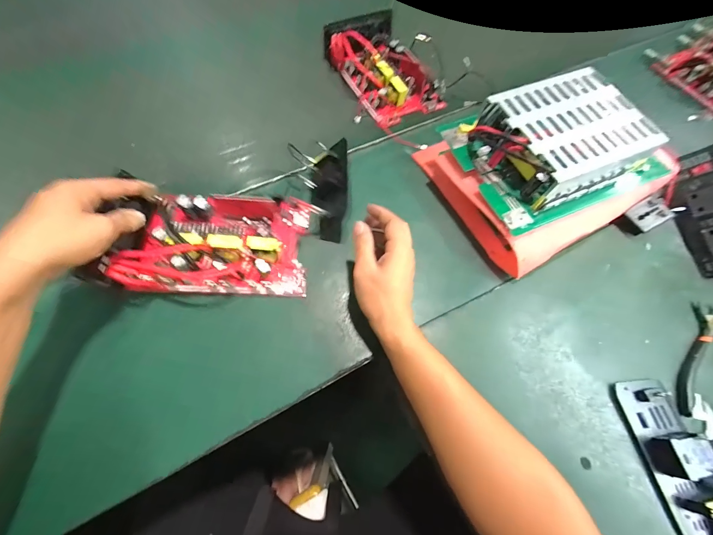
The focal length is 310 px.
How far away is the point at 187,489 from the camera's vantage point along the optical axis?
0.489m

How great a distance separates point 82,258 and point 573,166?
0.497 m

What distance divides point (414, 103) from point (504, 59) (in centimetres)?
40.3

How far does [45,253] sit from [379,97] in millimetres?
472

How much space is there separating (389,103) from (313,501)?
27.01 inches

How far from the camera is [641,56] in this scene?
591 millimetres

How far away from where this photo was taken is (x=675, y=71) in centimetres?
56.6

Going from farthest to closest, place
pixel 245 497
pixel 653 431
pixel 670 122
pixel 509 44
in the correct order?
pixel 509 44, pixel 670 122, pixel 245 497, pixel 653 431

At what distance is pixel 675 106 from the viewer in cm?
55.0

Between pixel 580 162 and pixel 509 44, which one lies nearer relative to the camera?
pixel 580 162

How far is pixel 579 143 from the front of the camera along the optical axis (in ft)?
1.147

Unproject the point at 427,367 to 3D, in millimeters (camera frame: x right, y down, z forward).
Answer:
(67, 95, 293)

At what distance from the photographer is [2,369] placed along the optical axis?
0.808ft

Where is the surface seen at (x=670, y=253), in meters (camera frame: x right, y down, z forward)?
(0.414, -0.019, 0.408)

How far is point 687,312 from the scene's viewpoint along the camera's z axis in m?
0.375

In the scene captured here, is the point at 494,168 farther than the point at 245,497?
No

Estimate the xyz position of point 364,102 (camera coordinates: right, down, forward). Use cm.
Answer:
(1.3, -28.2, 52.7)

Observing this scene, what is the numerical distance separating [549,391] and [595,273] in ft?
0.572

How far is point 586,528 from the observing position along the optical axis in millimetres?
228

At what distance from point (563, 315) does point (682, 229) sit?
0.237 metres

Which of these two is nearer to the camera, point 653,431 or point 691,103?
point 653,431

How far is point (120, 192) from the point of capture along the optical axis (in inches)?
12.88

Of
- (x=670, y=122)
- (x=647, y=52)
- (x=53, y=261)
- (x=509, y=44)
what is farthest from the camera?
(x=509, y=44)
